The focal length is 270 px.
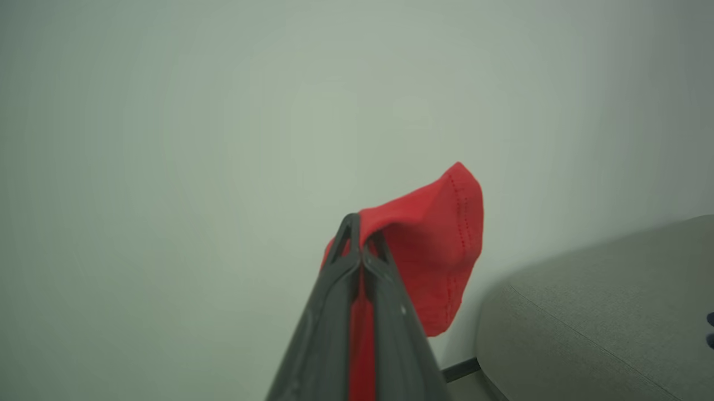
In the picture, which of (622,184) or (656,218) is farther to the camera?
(656,218)

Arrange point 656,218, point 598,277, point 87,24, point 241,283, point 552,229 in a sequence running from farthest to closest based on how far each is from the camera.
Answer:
point 656,218 > point 552,229 > point 598,277 > point 241,283 > point 87,24

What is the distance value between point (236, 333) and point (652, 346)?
686 mm

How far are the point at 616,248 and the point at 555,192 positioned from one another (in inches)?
10.57

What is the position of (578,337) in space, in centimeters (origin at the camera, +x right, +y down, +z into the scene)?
(37.2, 21.4, 44.3)

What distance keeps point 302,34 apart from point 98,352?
60.3 cm

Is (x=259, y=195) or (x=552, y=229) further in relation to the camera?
(x=552, y=229)

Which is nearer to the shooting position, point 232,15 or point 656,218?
point 232,15

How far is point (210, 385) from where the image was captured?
0.499 m

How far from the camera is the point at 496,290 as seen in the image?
61.6cm

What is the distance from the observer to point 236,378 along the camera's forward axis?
0.514 m

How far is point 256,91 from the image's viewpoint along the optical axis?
1.276 feet

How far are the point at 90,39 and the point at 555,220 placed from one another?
949mm

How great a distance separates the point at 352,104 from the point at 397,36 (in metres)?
0.129

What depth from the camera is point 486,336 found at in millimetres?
595

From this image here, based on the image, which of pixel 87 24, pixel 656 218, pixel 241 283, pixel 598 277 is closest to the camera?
pixel 87 24

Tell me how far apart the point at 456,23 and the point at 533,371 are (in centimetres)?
63.8

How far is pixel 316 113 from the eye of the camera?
0.424 metres

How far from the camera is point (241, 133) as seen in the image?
0.399 meters

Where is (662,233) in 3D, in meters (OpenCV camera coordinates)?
(0.934, 0.065, 0.786)

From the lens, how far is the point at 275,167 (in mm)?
430

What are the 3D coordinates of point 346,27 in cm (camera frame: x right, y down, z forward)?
(-2.0, -27.8, 39.7)

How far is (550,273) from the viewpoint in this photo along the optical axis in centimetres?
61.7
